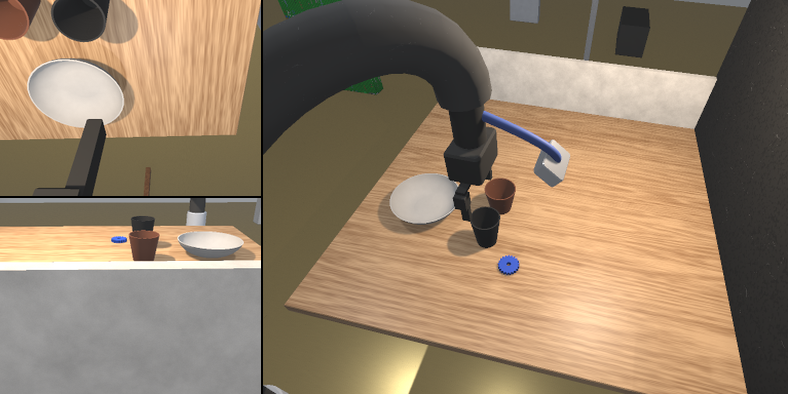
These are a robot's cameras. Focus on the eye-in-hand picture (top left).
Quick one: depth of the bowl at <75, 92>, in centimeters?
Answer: 58.8 cm
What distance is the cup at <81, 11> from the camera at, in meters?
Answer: 0.418 m
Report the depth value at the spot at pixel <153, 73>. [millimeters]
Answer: 527 mm
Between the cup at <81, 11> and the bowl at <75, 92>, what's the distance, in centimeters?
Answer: 21.7 cm
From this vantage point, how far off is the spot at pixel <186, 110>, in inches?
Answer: 23.5 in
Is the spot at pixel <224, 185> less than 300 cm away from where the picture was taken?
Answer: yep
